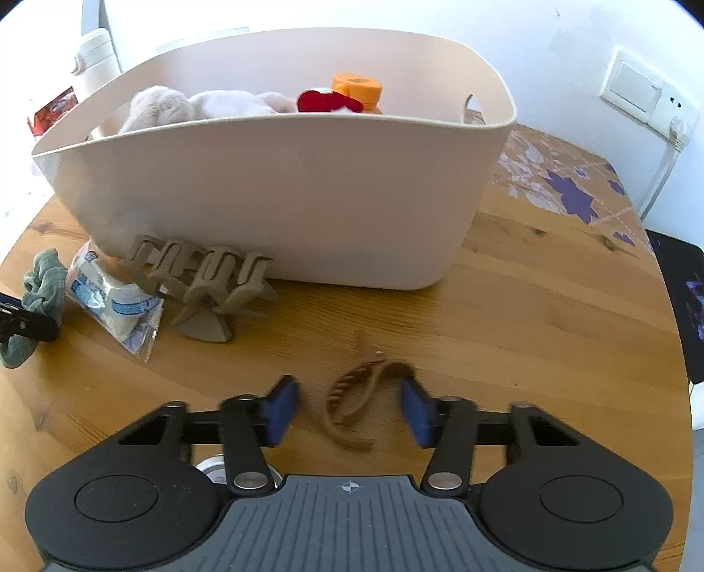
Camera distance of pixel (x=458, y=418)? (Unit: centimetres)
8.4
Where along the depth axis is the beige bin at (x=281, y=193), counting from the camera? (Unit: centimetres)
12.7
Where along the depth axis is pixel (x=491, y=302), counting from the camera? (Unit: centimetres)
19.9
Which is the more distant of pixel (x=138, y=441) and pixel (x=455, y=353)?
pixel (x=455, y=353)
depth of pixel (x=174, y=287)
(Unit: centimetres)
15.5
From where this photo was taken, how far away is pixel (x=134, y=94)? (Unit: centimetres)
20.9
